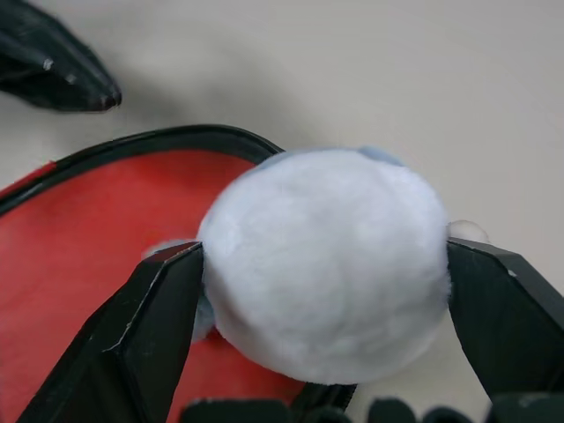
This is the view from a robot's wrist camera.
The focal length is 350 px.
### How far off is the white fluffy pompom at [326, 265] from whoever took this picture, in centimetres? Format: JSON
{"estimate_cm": 8.1}

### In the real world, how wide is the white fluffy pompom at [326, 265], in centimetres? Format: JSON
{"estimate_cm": 6.2}

